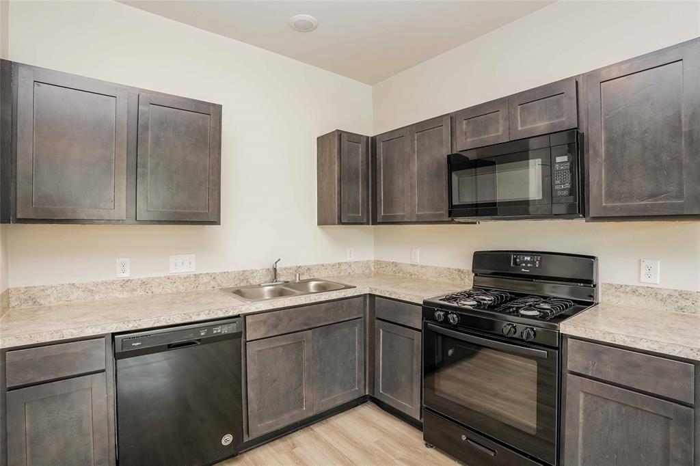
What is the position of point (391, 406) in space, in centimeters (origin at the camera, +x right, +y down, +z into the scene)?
(31, 128, 259)

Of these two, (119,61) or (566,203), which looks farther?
(119,61)

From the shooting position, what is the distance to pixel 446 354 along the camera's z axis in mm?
2121

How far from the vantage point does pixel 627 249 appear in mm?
1982

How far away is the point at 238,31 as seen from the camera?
8.57 ft

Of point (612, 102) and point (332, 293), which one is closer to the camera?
point (612, 102)

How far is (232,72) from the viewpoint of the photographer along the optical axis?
272 centimetres

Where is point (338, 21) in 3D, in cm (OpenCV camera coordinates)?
(-8, -150, 249)

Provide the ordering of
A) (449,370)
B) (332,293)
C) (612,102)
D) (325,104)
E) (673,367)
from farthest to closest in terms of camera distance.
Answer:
(325,104), (332,293), (449,370), (612,102), (673,367)

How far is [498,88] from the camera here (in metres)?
2.59

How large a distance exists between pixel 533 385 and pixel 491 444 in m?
0.45

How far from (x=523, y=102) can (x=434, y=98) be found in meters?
1.09

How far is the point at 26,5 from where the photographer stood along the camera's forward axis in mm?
1998

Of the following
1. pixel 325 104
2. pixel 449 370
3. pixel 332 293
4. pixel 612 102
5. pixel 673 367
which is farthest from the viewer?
pixel 325 104

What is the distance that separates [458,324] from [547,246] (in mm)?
839

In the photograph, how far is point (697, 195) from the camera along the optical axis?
4.96 ft

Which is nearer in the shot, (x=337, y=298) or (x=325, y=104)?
(x=337, y=298)

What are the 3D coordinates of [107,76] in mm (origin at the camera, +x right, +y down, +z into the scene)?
(-1535, -994, 2221)

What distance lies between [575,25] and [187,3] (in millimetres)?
2462

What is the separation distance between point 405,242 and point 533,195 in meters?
1.46

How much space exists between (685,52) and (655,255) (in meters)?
0.99

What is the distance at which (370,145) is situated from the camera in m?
3.10

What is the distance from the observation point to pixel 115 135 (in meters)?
1.93
